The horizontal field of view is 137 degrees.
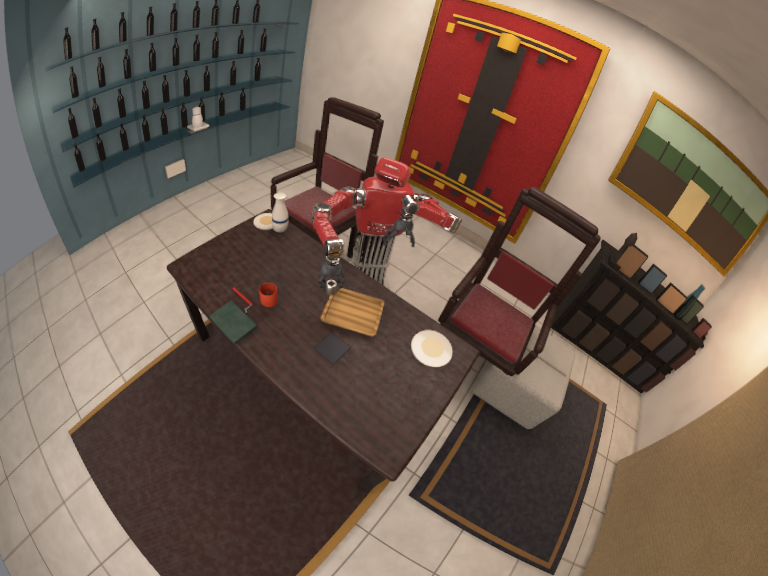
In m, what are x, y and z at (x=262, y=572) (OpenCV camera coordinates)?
(-0.687, 1.608, 1.210)

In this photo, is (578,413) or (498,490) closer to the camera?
(498,490)

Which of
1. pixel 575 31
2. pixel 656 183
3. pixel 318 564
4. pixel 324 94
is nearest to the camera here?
pixel 318 564

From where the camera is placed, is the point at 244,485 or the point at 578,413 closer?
the point at 244,485

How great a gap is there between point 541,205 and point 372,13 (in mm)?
2967

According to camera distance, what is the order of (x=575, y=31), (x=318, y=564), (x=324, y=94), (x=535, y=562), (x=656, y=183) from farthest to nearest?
(x=324, y=94) → (x=656, y=183) → (x=575, y=31) → (x=535, y=562) → (x=318, y=564)

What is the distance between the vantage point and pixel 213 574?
1.11 m

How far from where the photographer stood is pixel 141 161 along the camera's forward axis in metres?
2.60

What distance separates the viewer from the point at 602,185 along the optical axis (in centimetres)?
243.8

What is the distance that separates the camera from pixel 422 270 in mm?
3177

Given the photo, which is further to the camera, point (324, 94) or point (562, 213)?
point (324, 94)

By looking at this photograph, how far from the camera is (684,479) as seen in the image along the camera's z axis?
45.27 inches

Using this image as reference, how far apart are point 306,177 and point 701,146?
14.533 ft

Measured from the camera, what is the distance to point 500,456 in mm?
1992

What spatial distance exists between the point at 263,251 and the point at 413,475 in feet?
5.60

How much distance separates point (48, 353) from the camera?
160.9 centimetres

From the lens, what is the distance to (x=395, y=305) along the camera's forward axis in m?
1.75

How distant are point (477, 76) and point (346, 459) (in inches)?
130.02

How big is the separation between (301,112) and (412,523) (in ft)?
16.20

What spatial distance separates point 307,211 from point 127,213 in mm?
2325

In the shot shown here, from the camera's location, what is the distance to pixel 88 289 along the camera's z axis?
6.983 feet

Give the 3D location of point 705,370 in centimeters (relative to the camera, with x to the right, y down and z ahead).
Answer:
(282.7, 72.6, 173.0)

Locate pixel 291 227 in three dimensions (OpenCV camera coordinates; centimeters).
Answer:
(-61.0, -39.9, 202.9)
